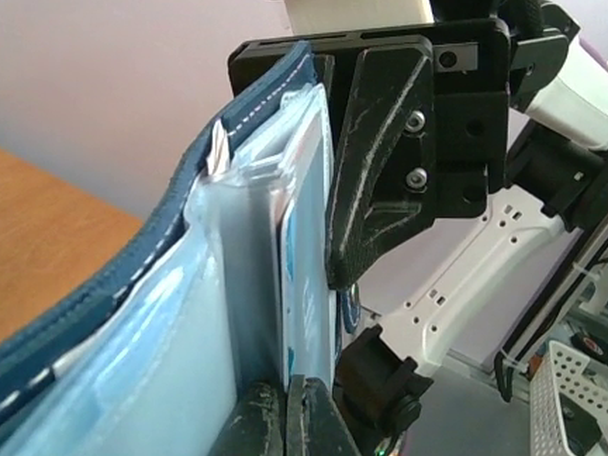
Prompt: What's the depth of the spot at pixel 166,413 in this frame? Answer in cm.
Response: 7.8 centimeters

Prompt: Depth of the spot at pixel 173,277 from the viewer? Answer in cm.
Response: 8.1 centimeters

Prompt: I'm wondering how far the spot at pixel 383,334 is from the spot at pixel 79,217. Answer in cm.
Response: 46.2 centimeters

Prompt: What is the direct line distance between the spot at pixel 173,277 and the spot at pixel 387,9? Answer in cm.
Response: 14.5 centimeters

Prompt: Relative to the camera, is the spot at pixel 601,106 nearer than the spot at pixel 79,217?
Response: Yes

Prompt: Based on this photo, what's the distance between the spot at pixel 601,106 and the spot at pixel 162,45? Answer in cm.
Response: 57.4 centimeters

